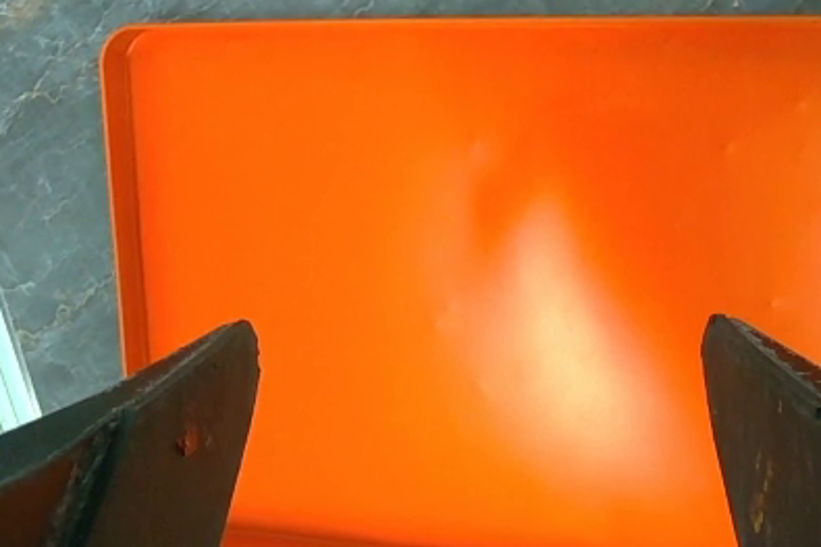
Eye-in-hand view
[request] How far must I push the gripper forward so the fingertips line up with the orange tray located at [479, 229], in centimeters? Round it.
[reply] Something like 11 centimetres.
